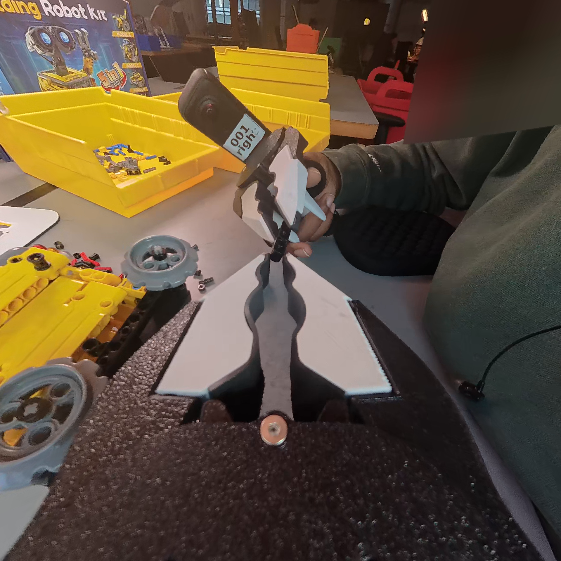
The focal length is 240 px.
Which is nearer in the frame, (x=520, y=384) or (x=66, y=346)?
(x=66, y=346)

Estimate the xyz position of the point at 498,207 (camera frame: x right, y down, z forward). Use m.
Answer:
(0.197, -0.066, 0.213)

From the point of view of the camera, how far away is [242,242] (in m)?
0.318

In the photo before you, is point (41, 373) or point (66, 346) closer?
point (41, 373)

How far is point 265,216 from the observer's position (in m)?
0.177

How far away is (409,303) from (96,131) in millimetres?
651

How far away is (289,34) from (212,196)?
3.041 meters

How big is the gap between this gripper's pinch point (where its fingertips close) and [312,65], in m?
0.659

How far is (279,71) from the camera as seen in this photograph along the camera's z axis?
586 millimetres

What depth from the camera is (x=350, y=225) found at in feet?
1.082

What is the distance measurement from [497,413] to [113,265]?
376mm

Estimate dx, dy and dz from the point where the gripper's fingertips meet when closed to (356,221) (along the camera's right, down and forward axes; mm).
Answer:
(110, -71, 187)

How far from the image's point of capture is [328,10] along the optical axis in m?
3.598

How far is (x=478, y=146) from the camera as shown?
284 mm

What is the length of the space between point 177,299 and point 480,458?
0.149m

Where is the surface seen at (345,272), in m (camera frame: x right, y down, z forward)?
(0.079, -0.010, 0.289)

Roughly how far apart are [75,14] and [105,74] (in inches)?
3.20

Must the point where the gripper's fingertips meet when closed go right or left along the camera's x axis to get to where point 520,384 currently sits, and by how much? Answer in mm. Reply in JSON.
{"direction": "right", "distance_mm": 160}

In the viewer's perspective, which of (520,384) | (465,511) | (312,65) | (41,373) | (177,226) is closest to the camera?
(465,511)

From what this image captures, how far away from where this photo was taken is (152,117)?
440 millimetres

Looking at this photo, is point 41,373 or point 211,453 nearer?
point 211,453

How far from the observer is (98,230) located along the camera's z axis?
31.4 cm

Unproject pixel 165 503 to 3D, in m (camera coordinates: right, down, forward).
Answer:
(-0.020, 0.040, 0.042)

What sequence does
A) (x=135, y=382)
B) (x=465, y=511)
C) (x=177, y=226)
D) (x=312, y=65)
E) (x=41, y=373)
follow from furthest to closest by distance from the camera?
(x=312, y=65)
(x=177, y=226)
(x=41, y=373)
(x=135, y=382)
(x=465, y=511)

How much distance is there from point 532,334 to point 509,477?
97mm

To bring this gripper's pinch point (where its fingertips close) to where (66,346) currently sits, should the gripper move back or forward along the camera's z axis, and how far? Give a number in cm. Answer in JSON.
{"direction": "back", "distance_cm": 3.5}

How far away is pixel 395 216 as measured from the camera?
354 millimetres
